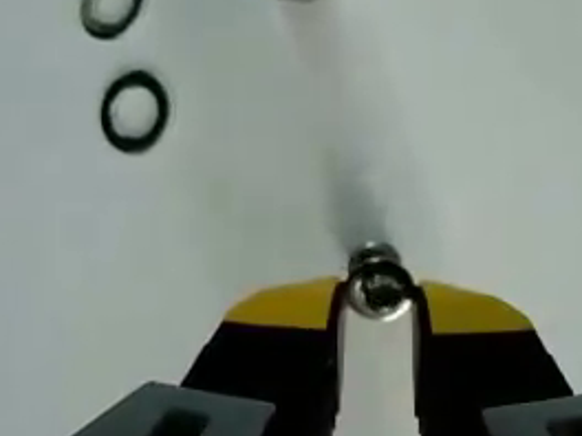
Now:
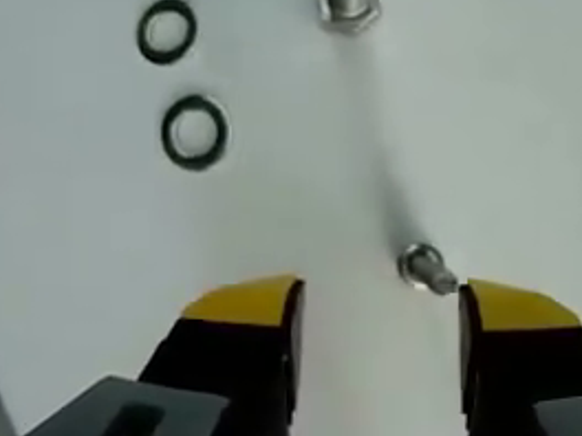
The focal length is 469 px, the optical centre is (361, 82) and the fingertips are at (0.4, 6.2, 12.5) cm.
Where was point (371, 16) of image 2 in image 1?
out of view
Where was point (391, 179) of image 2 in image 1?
[347, 161]
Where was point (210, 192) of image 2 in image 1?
[149, 175]
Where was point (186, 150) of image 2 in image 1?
[125, 131]
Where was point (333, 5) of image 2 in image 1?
out of view
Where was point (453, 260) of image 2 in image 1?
[416, 255]
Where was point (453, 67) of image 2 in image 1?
[422, 33]
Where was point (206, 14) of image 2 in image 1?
out of view
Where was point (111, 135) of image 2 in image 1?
[54, 120]
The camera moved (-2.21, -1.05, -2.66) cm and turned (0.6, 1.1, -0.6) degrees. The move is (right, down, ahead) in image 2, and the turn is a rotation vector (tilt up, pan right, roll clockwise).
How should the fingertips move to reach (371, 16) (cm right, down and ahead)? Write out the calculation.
In image 1: out of view, so can't triangulate
Depth by eye: about 21.6 cm
Right of the camera = (x - centre x) * depth / focal length = (371 - 361) * 21.6 / 469 = 0.5 cm
Down from the camera = (y - centre y) * depth / focal length = (16 - 82) * 21.6 / 469 = -3.0 cm
Offset = (right, down, depth) - fingertips = (0.5, -3.0, 21.6) - (0.4, 6.2, 12.5) = (0.1, -9.2, 9.1) cm
Would the fingertips close on that exact spot? no
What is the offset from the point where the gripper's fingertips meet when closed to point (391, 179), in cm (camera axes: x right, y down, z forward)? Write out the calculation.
In image 1: (347, 161)
Lens distortion: small
With the camera's turn undone = (347, 161) rotated by (-0.6, -1.1, 0.6) degrees = (337, 166)
Disparity in x = 337 - 391 = -54 px
Pixels from centre = 337 - 361 = -24 px
Depth = (focal length * move right - pixels from centre * move ahead) / disparity = (469 * (-2.21) - (-24) * (-2.66)) / (-54) = (-1036.49 - 63.84) / (-54) = -1100.33 / (-54) = 20.4 cm
Right of the camera = (x - centre x) * depth / focal length = (391 - 361) * 20.4 / 469 = 1.3 cm
Down from the camera = (y - centre y) * depth / focal length = (179 - 82) * 20.4 / 469 = 4.2 cm
Offset = (right, down, depth) - fingertips = (1.3, 4.2, 20.4) - (0.4, 6.2, 12.5) = (0.9, -2.0, 7.9) cm
Would the fingertips close on that exact spot? no
